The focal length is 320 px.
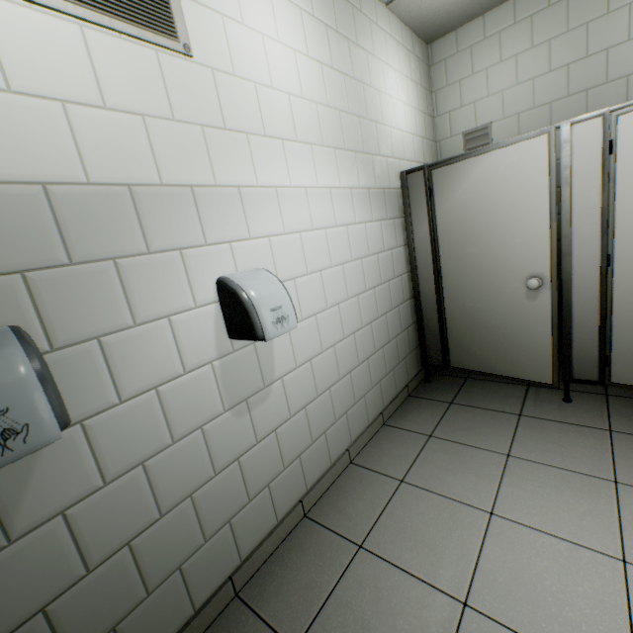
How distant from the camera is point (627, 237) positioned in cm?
197

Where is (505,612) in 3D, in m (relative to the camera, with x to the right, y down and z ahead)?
(0.74, 1.16, 1.24)

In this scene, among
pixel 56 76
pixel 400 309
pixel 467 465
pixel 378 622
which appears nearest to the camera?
pixel 56 76

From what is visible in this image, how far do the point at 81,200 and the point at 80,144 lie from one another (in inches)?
7.2

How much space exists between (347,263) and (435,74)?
2.69m

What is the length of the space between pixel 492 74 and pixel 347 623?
14.2ft

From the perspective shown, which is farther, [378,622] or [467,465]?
[467,465]

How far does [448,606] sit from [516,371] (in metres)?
1.77

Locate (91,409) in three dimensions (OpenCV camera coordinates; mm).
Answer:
(-759, 315, 1067)

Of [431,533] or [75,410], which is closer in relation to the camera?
[75,410]

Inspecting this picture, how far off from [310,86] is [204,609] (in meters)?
2.75

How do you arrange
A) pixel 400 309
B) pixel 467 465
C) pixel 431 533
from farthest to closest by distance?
pixel 400 309 → pixel 467 465 → pixel 431 533

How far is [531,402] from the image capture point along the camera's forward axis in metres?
2.52

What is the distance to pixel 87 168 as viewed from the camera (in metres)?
1.06

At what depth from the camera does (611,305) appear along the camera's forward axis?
2.11m

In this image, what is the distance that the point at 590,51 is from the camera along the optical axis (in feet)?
8.68

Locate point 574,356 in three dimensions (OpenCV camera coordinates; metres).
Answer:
(1.89, 0.29, 2.32)

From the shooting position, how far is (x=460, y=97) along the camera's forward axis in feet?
10.8

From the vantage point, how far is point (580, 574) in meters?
1.32

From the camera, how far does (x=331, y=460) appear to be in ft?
6.86

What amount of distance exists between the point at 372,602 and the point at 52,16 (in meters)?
2.44

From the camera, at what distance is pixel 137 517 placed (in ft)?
3.87
